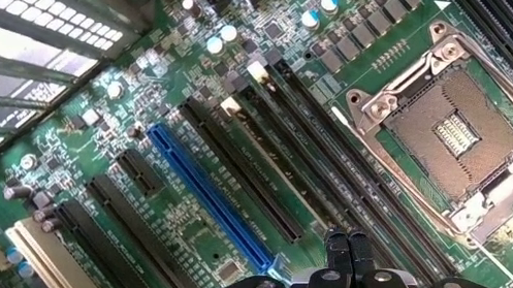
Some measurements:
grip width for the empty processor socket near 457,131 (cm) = 5.8
